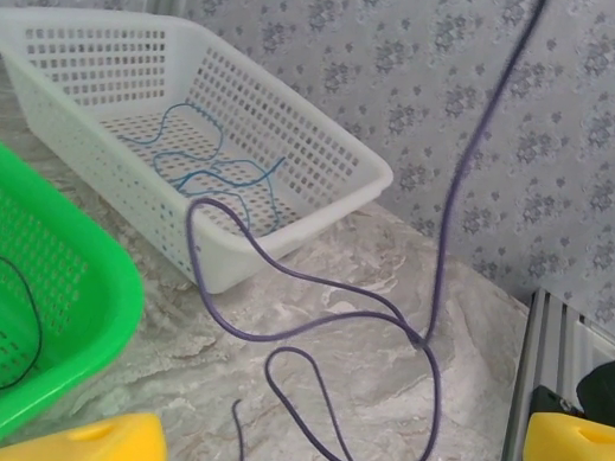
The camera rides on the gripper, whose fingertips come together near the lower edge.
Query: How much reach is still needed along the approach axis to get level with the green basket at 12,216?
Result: about 0.217 m
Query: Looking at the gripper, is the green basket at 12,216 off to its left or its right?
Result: left
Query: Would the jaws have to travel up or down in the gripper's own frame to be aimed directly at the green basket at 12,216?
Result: down
